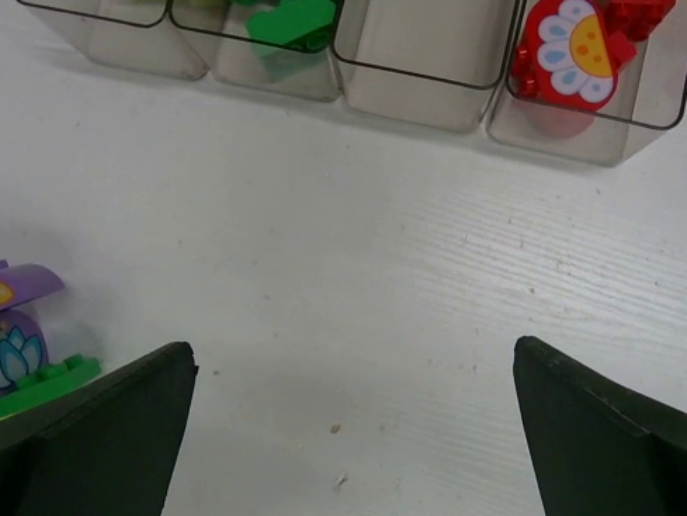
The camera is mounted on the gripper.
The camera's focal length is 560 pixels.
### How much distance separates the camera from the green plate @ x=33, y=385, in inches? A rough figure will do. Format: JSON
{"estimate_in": 10}

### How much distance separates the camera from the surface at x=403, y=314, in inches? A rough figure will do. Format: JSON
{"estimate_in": 12}

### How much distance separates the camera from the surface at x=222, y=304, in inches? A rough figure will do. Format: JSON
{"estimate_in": 12}

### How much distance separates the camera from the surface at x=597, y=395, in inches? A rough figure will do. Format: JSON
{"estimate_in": 4}

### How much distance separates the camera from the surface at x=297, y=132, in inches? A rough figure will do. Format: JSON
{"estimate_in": 12}

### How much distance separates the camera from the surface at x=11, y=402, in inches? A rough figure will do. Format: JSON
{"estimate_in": 10}

